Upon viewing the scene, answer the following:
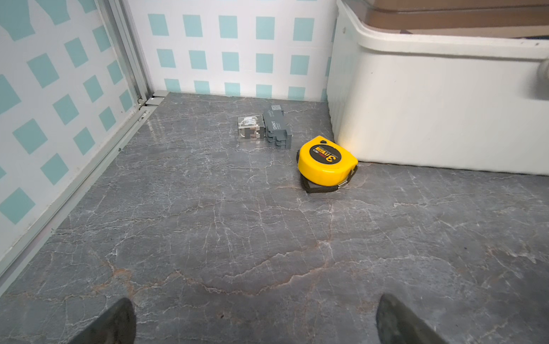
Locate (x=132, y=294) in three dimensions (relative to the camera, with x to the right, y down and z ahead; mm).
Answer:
(-115, 92, 178)

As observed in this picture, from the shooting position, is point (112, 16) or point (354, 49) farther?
point (112, 16)

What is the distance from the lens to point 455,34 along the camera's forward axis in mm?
198

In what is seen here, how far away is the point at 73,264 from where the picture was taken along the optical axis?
0.19 m

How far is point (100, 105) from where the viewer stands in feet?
1.21

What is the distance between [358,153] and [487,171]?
0.15m

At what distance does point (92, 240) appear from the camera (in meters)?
0.21

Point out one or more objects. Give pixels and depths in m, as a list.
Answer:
- tabletop [240,248]: 0.213 m

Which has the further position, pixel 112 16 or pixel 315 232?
pixel 112 16

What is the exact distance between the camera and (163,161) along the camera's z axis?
287 mm

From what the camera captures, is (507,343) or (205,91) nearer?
(507,343)

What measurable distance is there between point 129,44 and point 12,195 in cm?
27.6

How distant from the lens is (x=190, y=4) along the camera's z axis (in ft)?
1.20

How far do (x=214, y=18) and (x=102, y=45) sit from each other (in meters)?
0.19

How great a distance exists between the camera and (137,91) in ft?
1.41

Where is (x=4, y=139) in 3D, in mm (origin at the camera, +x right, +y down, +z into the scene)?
(-302, -34, 238)

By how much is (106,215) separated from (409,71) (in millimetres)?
311

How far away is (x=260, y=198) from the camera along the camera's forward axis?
25.4 centimetres
